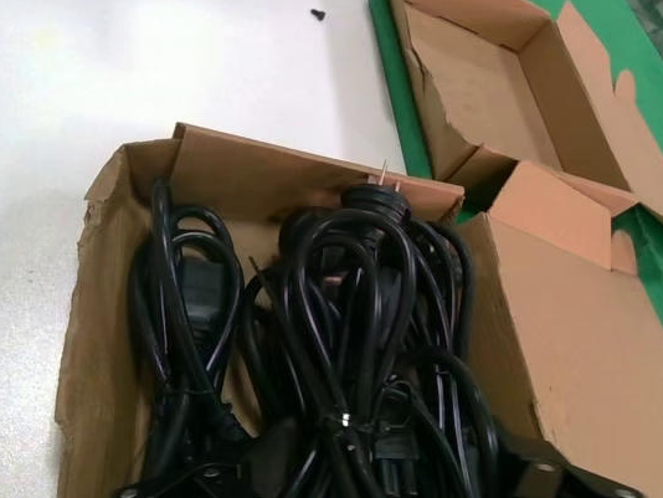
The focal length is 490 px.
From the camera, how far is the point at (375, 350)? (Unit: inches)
~6.8 in
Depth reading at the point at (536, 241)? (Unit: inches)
~13.5 in
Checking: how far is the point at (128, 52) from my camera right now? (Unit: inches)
~12.3 in
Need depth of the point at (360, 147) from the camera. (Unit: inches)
~14.2 in
